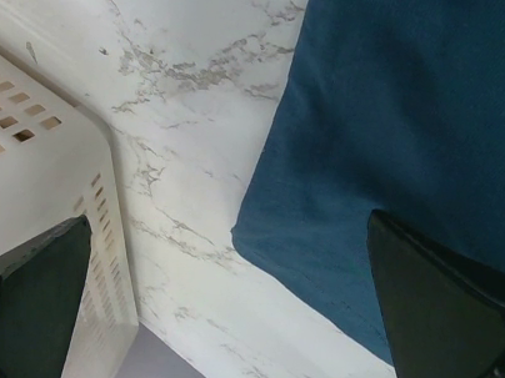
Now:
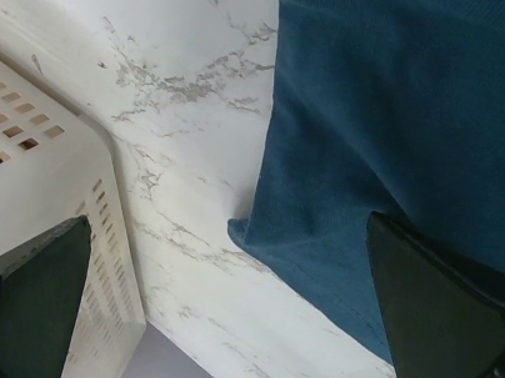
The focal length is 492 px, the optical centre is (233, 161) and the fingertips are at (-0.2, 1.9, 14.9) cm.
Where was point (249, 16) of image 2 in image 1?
out of view
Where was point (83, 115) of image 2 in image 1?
[80, 106]
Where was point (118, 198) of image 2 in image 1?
[115, 195]
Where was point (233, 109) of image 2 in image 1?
[248, 96]
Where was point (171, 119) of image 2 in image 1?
[178, 109]
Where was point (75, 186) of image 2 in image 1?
[73, 180]
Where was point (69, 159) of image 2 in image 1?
[66, 151]
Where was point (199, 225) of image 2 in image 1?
[202, 221]
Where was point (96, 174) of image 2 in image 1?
[95, 167]
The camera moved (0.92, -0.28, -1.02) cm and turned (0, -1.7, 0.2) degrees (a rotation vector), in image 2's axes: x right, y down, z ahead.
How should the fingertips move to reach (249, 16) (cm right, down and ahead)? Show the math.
Same point in image 1: out of view, so can't triangulate
Estimated depth ~ 13.2 cm
Right of the camera = (x - centre x) * depth / focal length = (249 - 233) * 13.2 / 492 = 0.4 cm
Down from the camera = (y - centre y) * depth / focal length = (16 - 161) * 13.2 / 492 = -3.9 cm
From the fingertips = (right, down, depth) - fingertips = (0.4, -3.9, 13.2) - (-0.2, 1.9, 14.9) = (0.6, -5.8, -1.7) cm
Is that point where the fingertips would close? no
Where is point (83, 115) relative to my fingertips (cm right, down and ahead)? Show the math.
Same point in image 1: (80, 106)
Lens distortion: small
Without the rotation = (80, 106) rotated by (0, 1.7, -0.2) degrees = (96, 107)
Shift in x = 96 - 83 = 13 px
Pixels from centre = 96 - 233 = -137 px
Depth = (focal length * move right - pixels from centre * move ahead) / shift = (492 * 0.92 - (-137) * (-1.02)) / 13 = (452.64 - 139.74) / 13 = 312.9 / 13 = 24.1 cm
Right of the camera = (x - centre x) * depth / focal length = (83 - 233) * 24.1 / 492 = -7.3 cm
Down from the camera = (y - centre y) * depth / focal length = (115 - 161) * 24.1 / 492 = -2.3 cm
From the fingertips = (right, down, depth) - fingertips = (-7.3, -2.3, 24.1) - (-0.2, 1.9, 14.9) = (-7.1, -4.2, 9.2) cm
Is that point where the fingertips would close? no
